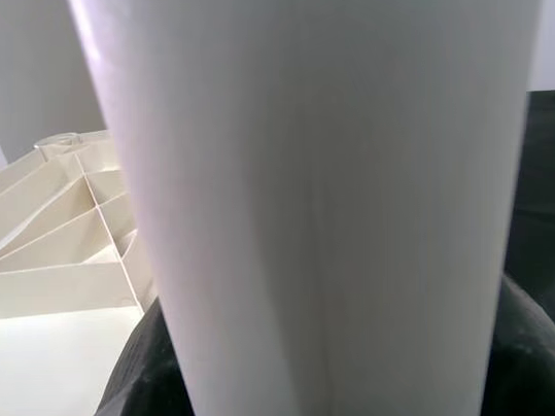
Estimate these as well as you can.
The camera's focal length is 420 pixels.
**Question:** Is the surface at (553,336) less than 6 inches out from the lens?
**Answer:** yes

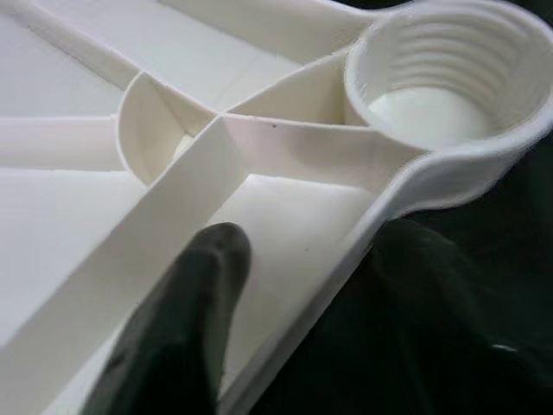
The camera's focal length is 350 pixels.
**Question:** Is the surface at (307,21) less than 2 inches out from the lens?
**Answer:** no

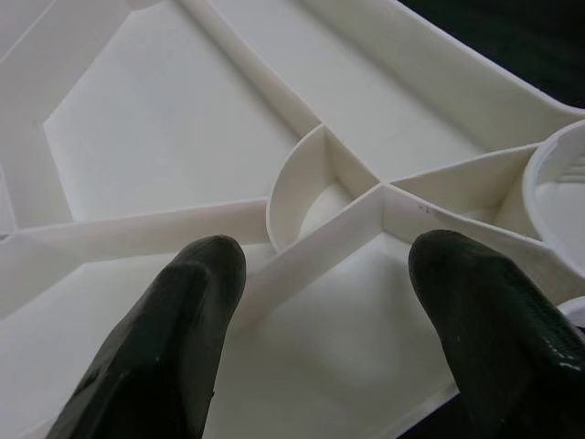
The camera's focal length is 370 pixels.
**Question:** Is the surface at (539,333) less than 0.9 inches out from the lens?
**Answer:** no

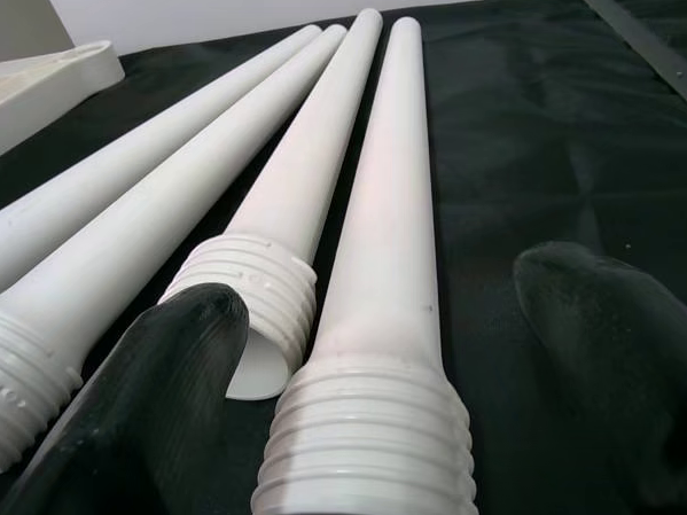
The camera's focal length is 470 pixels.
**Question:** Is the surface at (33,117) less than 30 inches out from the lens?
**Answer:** yes

